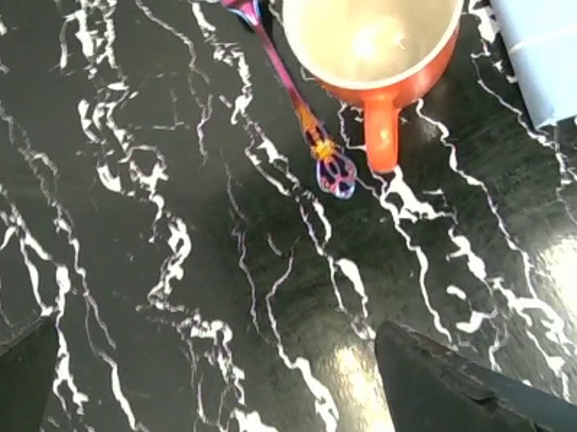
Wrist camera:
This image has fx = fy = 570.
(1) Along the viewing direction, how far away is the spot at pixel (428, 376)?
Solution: 11.7 centimeters
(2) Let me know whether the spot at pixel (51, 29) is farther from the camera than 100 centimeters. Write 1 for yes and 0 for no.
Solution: 0
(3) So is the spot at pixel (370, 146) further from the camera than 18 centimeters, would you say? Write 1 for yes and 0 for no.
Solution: 1
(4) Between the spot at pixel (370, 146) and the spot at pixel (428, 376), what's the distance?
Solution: 18.3 centimeters
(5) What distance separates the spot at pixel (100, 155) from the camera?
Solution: 42.3 centimeters
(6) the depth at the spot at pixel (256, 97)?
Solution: 39.5 centimeters
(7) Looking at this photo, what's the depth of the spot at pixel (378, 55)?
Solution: 37.2 centimeters
